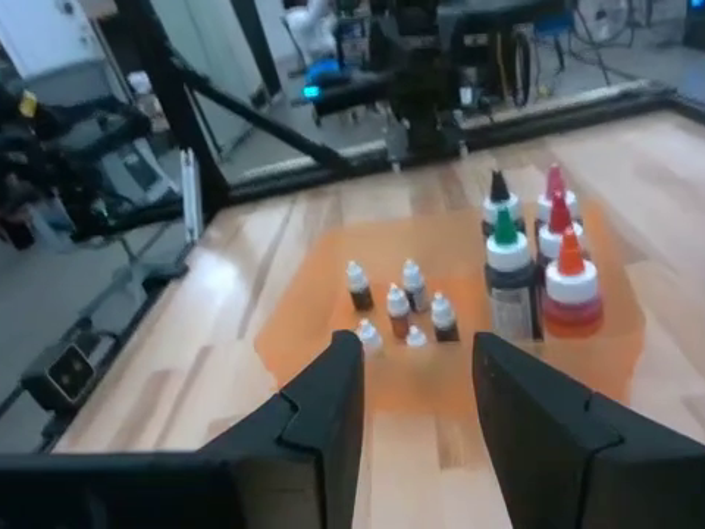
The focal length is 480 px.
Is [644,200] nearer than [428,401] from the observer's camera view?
No

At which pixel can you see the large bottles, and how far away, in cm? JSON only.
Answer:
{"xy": [508, 276], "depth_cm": 31.1}

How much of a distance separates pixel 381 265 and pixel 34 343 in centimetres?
245.7

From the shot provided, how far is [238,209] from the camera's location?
31.50 inches

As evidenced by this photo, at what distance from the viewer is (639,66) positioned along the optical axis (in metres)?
3.702

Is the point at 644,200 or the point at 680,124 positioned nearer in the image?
the point at 644,200

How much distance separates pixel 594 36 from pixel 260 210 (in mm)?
4936

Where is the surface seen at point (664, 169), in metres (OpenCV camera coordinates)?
(0.366, -0.111, 0.540)

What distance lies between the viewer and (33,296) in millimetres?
2814

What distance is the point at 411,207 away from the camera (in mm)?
628

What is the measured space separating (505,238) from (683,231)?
0.231 metres

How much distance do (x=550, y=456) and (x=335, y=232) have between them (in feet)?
1.323

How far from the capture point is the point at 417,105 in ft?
2.381

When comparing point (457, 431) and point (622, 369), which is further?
point (457, 431)

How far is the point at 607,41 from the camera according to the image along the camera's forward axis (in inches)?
176.85

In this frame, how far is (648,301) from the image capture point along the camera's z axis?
0.360m

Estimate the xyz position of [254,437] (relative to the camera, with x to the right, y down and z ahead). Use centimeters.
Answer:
(-1.3, 2.2, 6.2)

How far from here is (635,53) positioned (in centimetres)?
400.3
